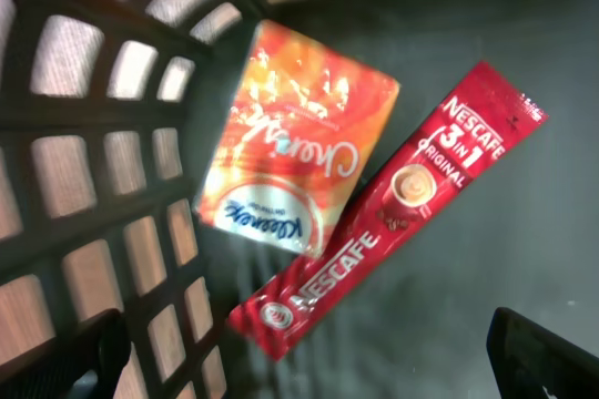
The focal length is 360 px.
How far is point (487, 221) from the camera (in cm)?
15.3
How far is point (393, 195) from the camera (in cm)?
14.5
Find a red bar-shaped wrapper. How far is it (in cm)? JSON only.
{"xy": [487, 116], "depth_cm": 13.7}
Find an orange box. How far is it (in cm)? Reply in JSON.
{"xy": [314, 100], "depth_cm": 12.3}
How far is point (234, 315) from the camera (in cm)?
17.0
